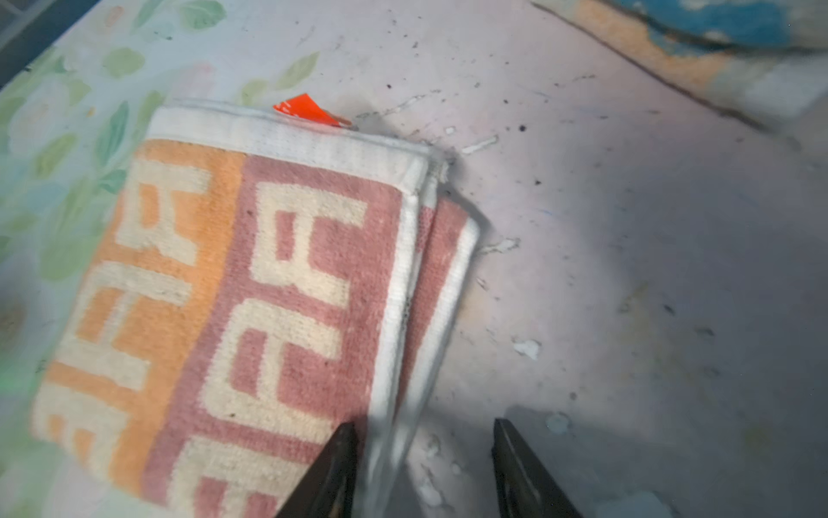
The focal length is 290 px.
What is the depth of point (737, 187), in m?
0.098
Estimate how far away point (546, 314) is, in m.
0.101
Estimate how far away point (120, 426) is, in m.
0.100
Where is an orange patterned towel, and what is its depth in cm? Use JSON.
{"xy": [237, 339], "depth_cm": 9.7}
